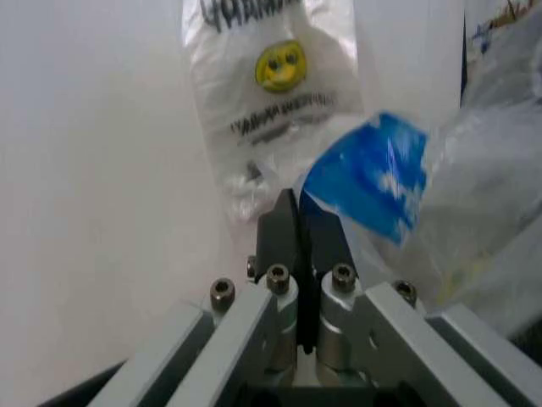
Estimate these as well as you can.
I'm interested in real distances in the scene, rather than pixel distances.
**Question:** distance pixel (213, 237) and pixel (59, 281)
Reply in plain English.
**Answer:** The distance is about 24.6 cm.

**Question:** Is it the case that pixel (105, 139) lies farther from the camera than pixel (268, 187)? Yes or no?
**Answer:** No.

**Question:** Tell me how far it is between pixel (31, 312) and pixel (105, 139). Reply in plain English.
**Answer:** Estimated: 23.3 cm.

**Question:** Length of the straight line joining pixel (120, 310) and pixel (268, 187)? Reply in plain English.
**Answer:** Just about 30.6 cm.

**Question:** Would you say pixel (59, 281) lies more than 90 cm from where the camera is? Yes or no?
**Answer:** No.

